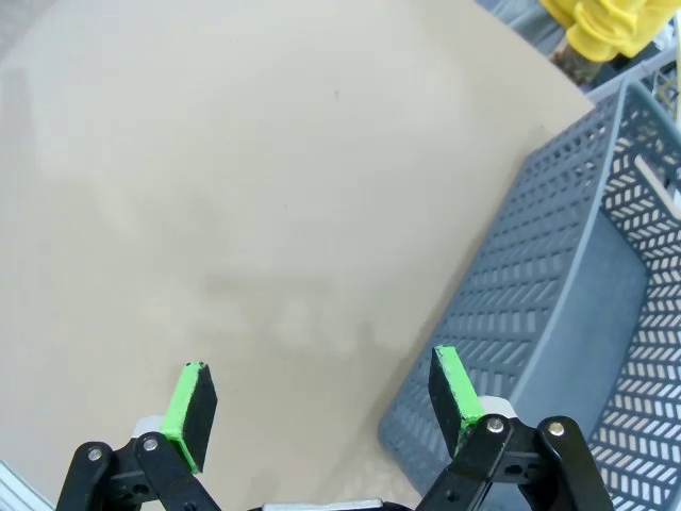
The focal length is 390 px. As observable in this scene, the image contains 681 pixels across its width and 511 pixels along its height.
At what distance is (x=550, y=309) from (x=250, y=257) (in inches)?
7.16

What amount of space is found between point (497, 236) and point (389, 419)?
0.491 ft

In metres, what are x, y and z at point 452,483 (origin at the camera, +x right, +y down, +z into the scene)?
(0.024, 0.047, 0.073)

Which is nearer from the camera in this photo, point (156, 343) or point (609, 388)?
point (156, 343)

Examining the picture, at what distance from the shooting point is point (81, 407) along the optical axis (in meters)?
0.21

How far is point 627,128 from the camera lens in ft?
0.73

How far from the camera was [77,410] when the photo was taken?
0.21 metres

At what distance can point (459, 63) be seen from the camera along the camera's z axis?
305 mm

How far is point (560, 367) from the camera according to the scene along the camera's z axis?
0.942 ft

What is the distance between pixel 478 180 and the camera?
292 millimetres

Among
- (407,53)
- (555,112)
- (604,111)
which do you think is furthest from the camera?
(555,112)

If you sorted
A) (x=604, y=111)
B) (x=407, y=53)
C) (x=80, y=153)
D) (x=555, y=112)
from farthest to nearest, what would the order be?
(x=555, y=112)
(x=407, y=53)
(x=80, y=153)
(x=604, y=111)

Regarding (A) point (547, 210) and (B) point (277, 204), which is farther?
(B) point (277, 204)

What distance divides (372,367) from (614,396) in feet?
0.82

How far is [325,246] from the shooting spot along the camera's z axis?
261mm

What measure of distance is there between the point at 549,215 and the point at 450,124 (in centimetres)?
12.8

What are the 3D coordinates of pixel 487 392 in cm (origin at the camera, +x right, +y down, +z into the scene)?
(6.6, 5.6, 16.0)

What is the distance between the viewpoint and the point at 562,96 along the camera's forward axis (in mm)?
329

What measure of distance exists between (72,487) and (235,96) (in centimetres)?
26.4

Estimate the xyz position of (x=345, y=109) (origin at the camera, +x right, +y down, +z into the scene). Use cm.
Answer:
(0.4, -11.9, 27.6)

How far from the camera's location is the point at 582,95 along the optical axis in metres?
0.34

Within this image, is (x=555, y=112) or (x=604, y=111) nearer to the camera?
(x=604, y=111)

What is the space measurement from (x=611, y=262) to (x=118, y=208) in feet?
1.39
